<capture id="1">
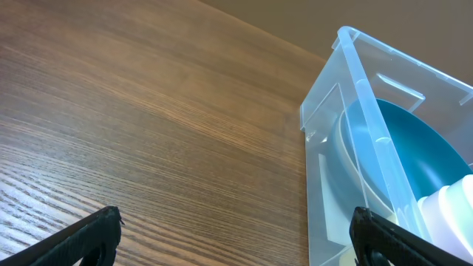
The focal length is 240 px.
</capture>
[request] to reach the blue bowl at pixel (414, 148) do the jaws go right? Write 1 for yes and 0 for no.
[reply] 1
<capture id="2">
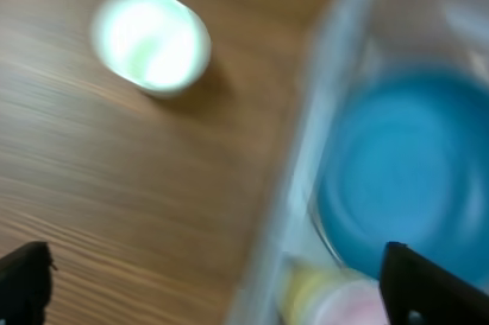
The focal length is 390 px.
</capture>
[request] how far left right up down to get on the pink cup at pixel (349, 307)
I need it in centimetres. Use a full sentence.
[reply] The horizontal and vertical correction to target the pink cup at pixel (349, 307) is 8.2 cm right and 13.9 cm down.
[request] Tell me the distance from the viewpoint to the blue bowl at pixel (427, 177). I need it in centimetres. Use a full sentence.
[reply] Relative to the camera, the blue bowl at pixel (427, 177) sits at a depth of 37.5 cm.
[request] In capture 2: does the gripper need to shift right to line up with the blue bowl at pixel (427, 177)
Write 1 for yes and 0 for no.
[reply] 1
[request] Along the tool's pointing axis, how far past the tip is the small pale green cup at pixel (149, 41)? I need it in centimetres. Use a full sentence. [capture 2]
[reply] Moving straight along its axis, the tool tip reaches the level of the small pale green cup at pixel (149, 41) after 23.3 cm.
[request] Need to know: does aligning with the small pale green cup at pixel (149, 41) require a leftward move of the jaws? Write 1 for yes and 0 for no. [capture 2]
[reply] 1
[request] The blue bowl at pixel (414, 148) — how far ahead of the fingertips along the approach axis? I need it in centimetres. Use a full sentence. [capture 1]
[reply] Measured along the approach axis, the fingertips are short of the blue bowl at pixel (414, 148) by 23.8 cm.
